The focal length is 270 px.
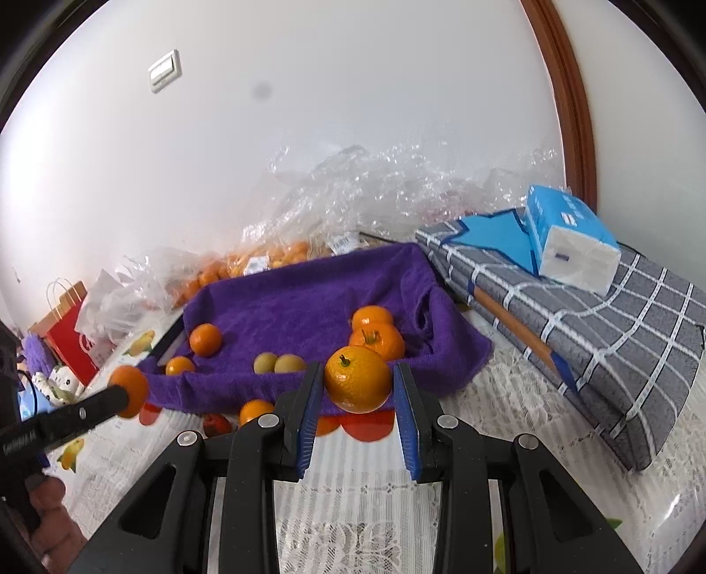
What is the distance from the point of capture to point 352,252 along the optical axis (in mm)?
352

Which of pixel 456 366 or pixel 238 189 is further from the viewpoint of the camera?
pixel 238 189

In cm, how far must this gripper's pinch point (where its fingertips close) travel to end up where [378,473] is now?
7.2

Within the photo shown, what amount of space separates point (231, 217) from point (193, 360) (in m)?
0.337

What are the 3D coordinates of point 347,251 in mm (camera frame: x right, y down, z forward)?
(-16, -69, 385)

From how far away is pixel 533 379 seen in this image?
0.538 feet

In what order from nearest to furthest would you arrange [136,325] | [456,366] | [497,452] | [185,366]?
[497,452]
[456,366]
[185,366]
[136,325]

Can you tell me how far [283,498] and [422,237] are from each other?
291 millimetres

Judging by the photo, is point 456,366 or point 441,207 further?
point 441,207

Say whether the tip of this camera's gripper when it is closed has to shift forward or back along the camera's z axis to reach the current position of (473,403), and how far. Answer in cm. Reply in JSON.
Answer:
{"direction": "forward", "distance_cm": 3.7}

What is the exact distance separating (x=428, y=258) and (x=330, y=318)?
136 mm

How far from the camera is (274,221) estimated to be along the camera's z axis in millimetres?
475

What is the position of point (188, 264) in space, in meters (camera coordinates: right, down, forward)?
(-0.313, -0.066, 0.428)

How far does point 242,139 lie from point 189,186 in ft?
0.529

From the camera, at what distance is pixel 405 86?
1.204ft

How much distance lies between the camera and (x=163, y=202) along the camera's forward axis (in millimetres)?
484

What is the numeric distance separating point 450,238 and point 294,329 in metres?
0.196

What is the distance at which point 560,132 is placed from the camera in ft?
1.188

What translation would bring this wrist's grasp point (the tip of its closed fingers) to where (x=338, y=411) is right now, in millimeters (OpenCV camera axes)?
(-15, 44, 55)

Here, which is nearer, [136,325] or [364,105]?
[364,105]

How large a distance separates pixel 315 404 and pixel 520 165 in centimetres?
53.6

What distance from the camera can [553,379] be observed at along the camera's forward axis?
150 millimetres

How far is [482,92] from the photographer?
1.160 ft

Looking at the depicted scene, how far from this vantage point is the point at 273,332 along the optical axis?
0.962 feet

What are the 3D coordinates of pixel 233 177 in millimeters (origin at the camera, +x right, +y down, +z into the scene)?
(-248, -245, 462)

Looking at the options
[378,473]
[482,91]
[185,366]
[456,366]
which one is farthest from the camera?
[482,91]

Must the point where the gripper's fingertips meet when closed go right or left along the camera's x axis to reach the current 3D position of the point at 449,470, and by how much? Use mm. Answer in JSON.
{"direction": "right", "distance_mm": 23}
